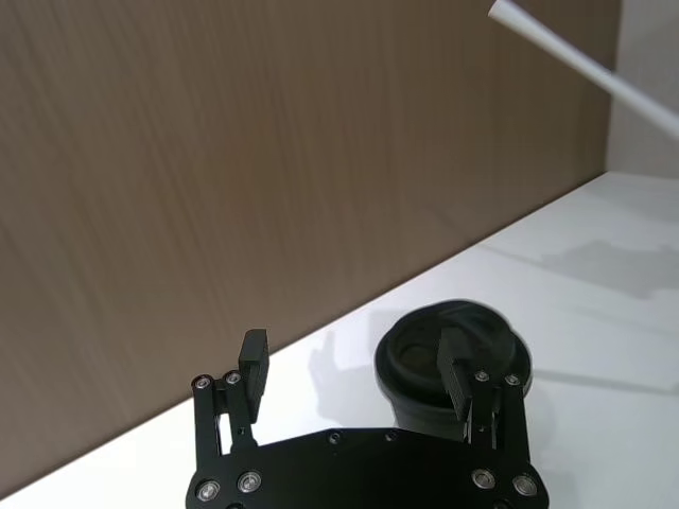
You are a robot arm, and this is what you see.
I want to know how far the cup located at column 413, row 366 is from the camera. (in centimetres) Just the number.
22.3

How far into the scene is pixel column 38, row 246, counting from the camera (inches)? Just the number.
11.5

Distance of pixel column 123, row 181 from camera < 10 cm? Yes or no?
no

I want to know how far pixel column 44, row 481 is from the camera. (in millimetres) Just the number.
324

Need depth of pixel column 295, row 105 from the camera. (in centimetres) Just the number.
35.8

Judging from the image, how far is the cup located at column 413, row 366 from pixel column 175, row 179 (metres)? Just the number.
0.230

